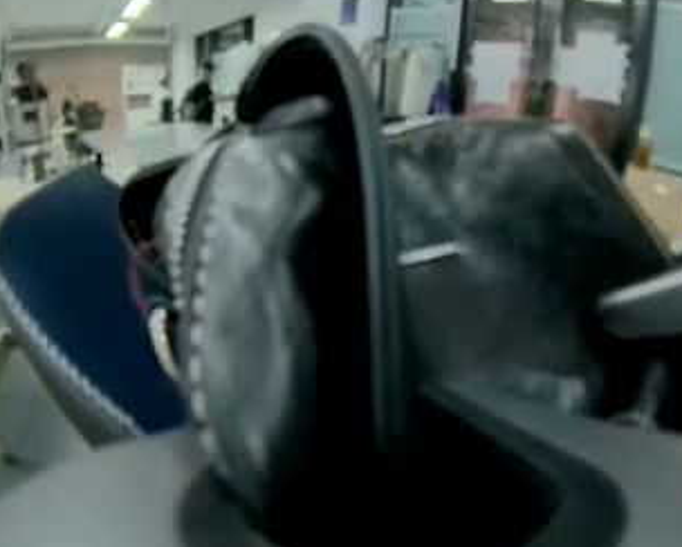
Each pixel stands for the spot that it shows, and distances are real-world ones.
* **direct distance the spot at pixel x=602, y=72–the spot at pixel x=369, y=5:** 8 feet
* **direct distance the spot at pixel x=393, y=16–the spot at pixel x=557, y=21:** 6 feet
* **direct distance the spot at pixel x=413, y=34–the spot at pixel x=189, y=106:** 9 feet
* **distance from camera to the spot at pixel x=602, y=72:** 6 feet
* **the spot at pixel x=369, y=5 depth value:** 9 feet
* **nearer the camera, the spot at pixel x=189, y=106 or the spot at pixel x=557, y=21:** the spot at pixel x=557, y=21
* **camera depth of the spot at pixel x=393, y=16:** 9 feet
* **the spot at pixel x=413, y=34 depth estimate:** 9 feet
